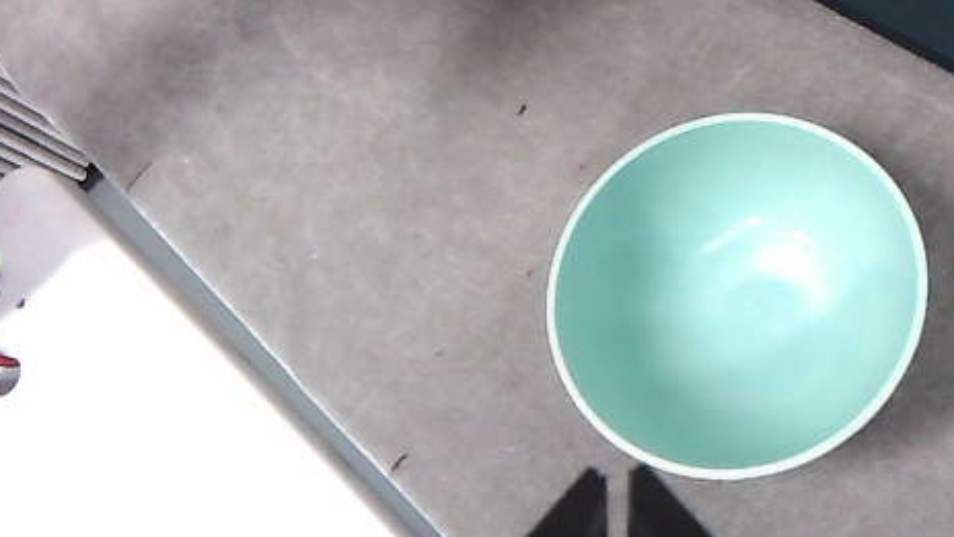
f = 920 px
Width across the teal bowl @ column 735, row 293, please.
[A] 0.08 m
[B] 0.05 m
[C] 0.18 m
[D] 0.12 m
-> D
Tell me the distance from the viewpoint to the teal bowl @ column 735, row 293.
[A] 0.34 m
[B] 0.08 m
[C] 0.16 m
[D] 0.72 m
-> A
